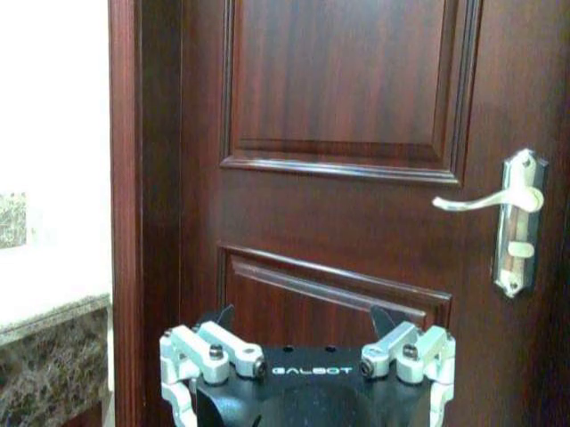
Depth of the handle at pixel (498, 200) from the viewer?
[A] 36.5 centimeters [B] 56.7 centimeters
[A] 36.5 centimeters
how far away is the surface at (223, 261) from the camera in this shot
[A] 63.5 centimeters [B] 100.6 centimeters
[A] 63.5 centimeters
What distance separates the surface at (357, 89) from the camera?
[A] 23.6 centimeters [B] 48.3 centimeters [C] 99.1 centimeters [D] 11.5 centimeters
[B] 48.3 centimeters
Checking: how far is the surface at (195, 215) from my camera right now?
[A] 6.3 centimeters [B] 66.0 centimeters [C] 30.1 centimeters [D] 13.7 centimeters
[B] 66.0 centimeters
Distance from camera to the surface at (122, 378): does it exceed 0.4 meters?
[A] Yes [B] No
[A] Yes
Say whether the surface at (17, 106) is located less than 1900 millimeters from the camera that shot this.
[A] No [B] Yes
[B] Yes
